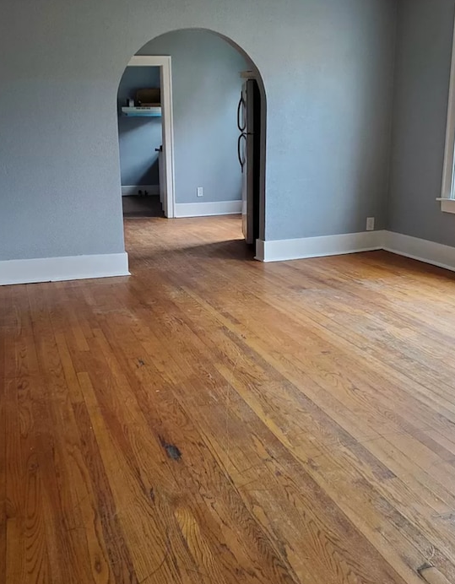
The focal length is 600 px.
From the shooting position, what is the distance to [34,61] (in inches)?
177

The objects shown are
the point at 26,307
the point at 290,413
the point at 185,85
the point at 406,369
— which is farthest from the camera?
the point at 185,85

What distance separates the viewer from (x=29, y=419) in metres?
2.54

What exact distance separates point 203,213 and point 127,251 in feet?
8.45

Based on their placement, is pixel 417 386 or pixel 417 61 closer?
pixel 417 386

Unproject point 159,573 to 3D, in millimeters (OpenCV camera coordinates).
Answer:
(-186, 774, 1654)

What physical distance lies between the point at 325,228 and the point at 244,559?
4.33m

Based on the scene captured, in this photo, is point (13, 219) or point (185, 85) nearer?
point (13, 219)

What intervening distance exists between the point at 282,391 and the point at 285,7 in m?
3.69

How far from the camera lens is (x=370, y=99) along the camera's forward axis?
560 cm

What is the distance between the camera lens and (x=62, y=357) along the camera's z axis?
3243mm

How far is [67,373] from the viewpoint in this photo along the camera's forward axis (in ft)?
9.94

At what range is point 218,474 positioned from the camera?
213 cm

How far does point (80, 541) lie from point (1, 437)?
79 cm

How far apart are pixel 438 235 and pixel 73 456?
399 centimetres

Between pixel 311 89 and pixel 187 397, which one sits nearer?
pixel 187 397

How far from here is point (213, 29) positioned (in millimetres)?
4906

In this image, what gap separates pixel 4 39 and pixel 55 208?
4.23 feet

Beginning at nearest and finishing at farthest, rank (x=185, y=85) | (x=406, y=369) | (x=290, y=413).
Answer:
(x=290, y=413) < (x=406, y=369) < (x=185, y=85)

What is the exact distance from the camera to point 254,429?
2.45 metres

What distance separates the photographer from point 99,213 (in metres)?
4.91

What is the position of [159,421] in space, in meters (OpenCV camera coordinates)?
(-0.28, 0.55, 2.53)

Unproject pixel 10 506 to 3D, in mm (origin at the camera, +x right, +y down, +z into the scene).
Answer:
(-706, 699, 1946)
